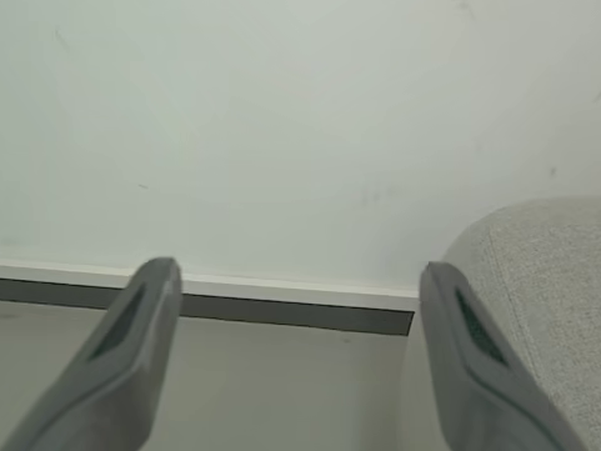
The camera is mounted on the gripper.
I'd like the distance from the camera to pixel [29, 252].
~83.3 centimeters
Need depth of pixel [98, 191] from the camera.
~77.4 centimeters
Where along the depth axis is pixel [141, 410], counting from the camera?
~8.6 centimeters
